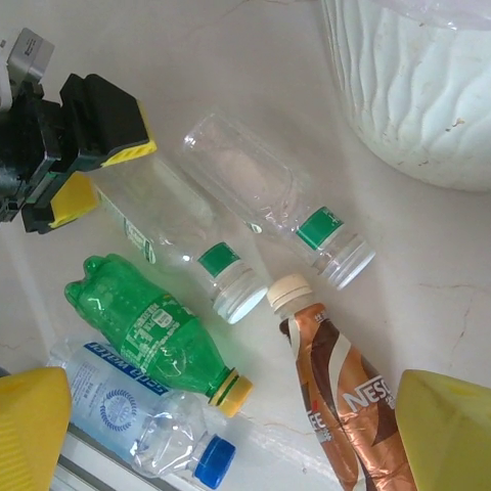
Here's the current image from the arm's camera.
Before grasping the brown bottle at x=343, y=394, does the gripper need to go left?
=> No
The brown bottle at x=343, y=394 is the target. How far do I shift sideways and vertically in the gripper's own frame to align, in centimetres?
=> Right: 7.1 cm, down: 12.7 cm
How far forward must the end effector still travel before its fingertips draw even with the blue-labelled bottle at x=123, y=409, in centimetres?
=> 13.5 cm
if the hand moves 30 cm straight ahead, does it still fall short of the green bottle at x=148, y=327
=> No
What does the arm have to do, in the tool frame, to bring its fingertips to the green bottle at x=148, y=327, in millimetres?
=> Left: 60 mm, down: 110 mm, forward: 161 mm
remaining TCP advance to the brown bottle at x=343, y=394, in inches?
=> 4.6 in
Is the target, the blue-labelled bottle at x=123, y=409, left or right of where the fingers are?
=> Left
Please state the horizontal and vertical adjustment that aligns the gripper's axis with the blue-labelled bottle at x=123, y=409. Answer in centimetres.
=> Left: 7.8 cm, down: 16.3 cm
